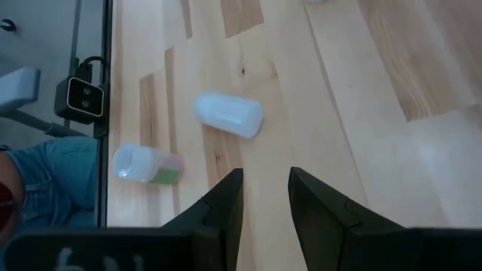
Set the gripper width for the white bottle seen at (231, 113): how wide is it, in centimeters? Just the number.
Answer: 3.2
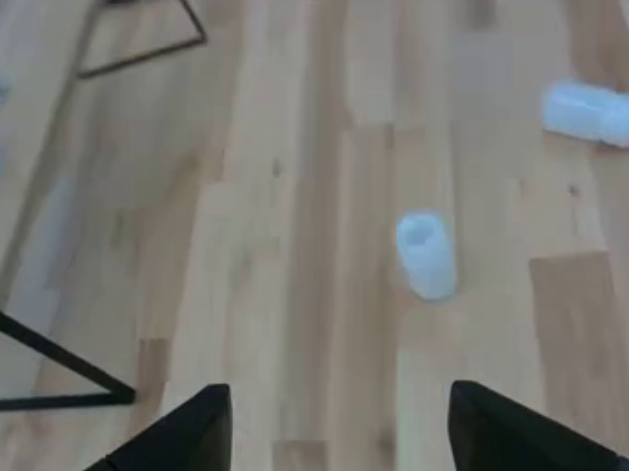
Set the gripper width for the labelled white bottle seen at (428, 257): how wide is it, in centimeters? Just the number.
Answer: 3.3
